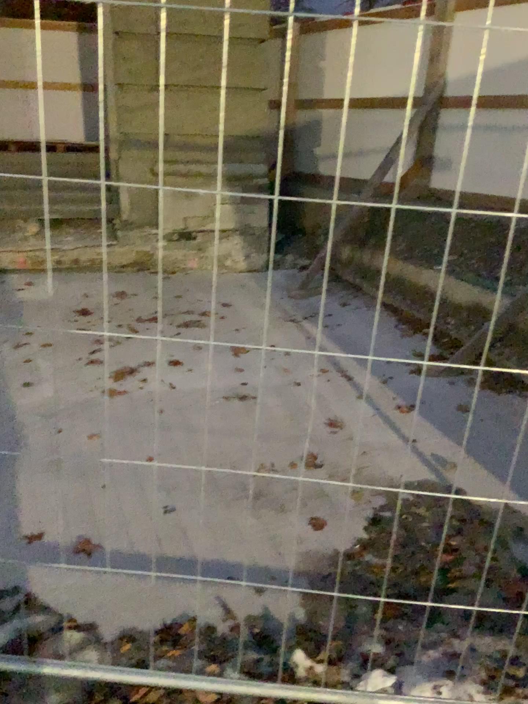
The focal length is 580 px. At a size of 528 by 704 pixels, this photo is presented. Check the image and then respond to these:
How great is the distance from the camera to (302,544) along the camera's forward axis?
231 cm

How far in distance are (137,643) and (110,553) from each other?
0.44 meters

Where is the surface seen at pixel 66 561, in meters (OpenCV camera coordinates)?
(-0.72, 0.79, 2.12)

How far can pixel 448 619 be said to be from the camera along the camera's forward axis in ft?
6.36

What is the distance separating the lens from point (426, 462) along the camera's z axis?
291 centimetres

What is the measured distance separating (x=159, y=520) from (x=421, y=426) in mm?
1600

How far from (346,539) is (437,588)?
405 mm

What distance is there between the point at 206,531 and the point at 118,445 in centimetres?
74

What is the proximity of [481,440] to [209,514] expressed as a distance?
1.61 m

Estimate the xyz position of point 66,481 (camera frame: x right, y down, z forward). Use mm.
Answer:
(-878, 611, 2592)

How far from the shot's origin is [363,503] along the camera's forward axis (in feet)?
8.52

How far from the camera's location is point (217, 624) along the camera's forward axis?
6.27ft

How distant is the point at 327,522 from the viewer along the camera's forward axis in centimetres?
244

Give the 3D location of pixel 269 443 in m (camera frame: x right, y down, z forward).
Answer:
(0.03, 0.51, 3.02)

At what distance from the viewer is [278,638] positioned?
1.86 metres

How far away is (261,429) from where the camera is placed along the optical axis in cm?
312

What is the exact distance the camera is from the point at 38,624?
6.08 ft
